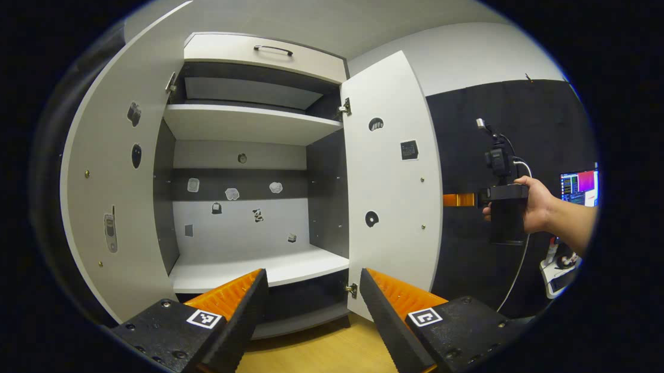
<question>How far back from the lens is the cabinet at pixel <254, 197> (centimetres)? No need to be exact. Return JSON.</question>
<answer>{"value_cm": 61}</answer>
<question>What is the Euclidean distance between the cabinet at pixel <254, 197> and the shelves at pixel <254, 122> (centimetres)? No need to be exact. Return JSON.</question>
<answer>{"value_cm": 29}</answer>
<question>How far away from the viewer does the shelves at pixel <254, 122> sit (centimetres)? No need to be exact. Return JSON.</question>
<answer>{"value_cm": 45}</answer>
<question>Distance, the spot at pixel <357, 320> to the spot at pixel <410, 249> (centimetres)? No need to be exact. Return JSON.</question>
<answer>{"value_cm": 49}</answer>
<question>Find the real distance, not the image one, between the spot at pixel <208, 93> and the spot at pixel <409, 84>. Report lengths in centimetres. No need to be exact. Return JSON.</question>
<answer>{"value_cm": 61}</answer>
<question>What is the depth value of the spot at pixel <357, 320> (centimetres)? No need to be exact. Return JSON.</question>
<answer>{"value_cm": 56}</answer>
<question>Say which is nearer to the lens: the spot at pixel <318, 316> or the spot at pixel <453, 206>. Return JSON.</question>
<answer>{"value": "spot at pixel <318, 316>"}</answer>
